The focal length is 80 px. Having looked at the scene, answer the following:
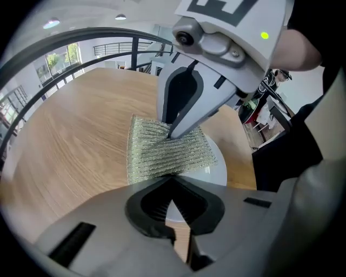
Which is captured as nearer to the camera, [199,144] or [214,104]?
[214,104]

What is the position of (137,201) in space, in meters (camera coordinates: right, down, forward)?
(-0.025, 0.046, 0.047)

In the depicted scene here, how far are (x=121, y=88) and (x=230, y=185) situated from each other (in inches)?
14.92

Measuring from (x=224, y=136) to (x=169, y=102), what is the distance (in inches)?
6.85

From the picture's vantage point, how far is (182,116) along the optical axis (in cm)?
9.7

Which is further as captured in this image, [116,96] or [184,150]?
[116,96]

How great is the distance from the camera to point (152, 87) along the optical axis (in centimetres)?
24.2

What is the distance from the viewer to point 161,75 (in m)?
0.099

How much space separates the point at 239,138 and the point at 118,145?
31.4cm

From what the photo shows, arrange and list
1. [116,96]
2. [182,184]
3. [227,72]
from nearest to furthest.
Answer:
[227,72] → [182,184] → [116,96]

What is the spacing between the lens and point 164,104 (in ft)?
0.365

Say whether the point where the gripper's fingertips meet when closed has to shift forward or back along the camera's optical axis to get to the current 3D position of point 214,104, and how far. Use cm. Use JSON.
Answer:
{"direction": "back", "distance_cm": 3.8}

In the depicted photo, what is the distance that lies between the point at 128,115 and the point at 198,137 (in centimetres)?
14.8

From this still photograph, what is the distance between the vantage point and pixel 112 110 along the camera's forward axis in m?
0.154

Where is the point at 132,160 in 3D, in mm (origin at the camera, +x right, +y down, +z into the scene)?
(-48, 28, 90)

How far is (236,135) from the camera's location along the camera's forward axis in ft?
0.716

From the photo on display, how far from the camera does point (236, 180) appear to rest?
0.141m

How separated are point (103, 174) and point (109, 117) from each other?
115 mm

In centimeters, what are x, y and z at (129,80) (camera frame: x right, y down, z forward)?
(-15.7, -20.6, 24.0)

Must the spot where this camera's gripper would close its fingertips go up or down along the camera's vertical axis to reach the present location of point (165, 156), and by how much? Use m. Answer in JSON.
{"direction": "up", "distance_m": 0.028}

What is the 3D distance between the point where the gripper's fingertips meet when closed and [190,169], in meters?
0.019

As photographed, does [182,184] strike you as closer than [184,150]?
Yes

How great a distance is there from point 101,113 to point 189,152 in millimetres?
198

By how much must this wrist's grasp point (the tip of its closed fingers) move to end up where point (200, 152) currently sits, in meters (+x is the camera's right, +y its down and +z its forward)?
(0.037, -0.030, 0.016)

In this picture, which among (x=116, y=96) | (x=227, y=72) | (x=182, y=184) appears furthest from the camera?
(x=116, y=96)

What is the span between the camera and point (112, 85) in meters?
0.205

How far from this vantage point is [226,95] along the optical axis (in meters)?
0.062
